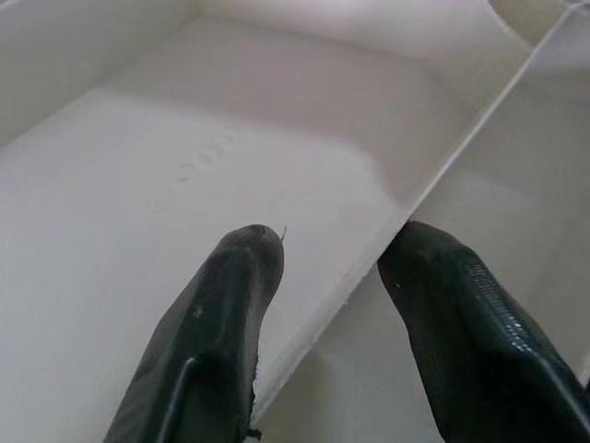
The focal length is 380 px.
Input: What's the range from the camera to the point at <299, 187>?
[1] 989 mm [2] 286 mm [3] 154 mm [4] 532 mm
Output: 3
Input: What's the range from the camera to the point at <278, 125>?
[1] 262 mm [2] 175 mm [3] 391 mm
Output: 2
Input: What's the range from the camera to the point at <433, 248>?
[1] 76 mm [2] 50 mm
Output: 1
Input: What's the range from the camera to the point at <11, 140>?
[1] 839 mm [2] 1760 mm [3] 400 mm [4] 190 mm
Output: 4
Input: What's the range from the camera to the point at <258, 280>?
[1] 327 mm [2] 74 mm [3] 121 mm [4] 199 mm
Output: 2
Input: What's the range from the camera to the point at <183, 327>?
[1] 96 mm [2] 151 mm [3] 61 mm
Output: 3
